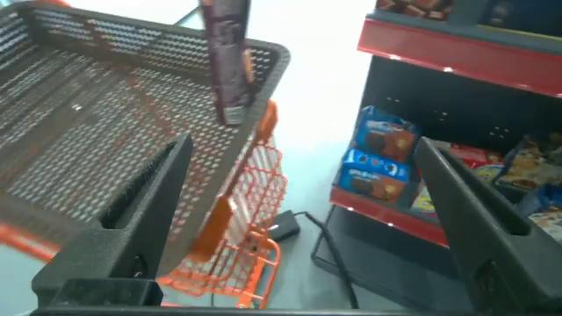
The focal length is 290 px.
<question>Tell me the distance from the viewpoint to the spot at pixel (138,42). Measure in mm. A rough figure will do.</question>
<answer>About 474 millimeters</answer>
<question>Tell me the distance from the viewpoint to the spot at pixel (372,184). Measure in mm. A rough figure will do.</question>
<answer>About 615 millimeters</answer>
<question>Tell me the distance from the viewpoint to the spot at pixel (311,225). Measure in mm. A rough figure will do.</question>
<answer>About 1034 millimeters</answer>
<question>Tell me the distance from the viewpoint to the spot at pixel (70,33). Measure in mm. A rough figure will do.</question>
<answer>About 501 millimeters</answer>
